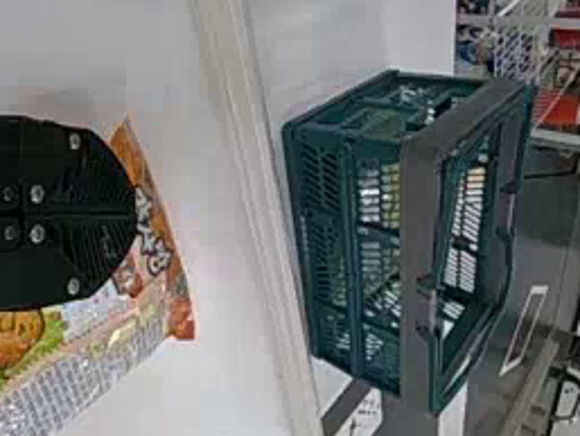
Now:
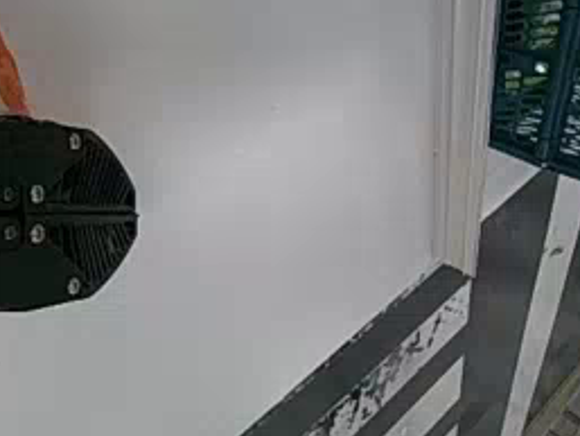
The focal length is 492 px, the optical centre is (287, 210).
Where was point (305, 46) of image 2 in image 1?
[157, 353]
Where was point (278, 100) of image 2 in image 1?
[140, 393]
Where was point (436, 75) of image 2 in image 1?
[268, 327]
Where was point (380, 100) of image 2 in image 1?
[223, 359]
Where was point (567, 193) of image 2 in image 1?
hidden
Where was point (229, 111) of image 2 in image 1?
[101, 416]
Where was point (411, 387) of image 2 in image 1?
out of view
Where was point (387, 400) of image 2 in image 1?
out of view
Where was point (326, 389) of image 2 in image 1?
out of view
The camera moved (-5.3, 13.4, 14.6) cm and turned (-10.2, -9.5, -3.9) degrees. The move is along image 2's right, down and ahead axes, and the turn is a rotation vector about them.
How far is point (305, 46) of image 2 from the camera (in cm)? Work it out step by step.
Match in image 1: (157, 353)
Lens distortion: small
Without the rotation = (157, 353) rotated by (10.2, 9.5, 3.9) degrees = (238, 253)
Parallax in y = 253 − 46 = 207 px
Pixels from centre = 253 − 210 = 43 px
Depth = (focal length × move down − pixels from centre × move ahead) / parallax = (492 × 13.4 − 43 × 14.6) / 207 = (6592.8 − 627.8) / 207 = 5965 / 207 = 28.8 cm
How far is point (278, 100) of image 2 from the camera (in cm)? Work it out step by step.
Match in image 1: (140, 393)
Lens distortion: small
Without the rotation = (140, 393) rotated by (10.2, 9.5, 3.9) degrees = (222, 287)
Parallax in y = 287 − 100 = 187 px
Pixels from centre = 287 − 210 = 77 px
Depth = (focal length × move down − pixels from centre × move ahead) / parallax = (492 × 13.4 − 77 × 14.6) / 187 = (6592.8 − 1124.2) / 187 = 5468.6 / 187 = 29.2 cm
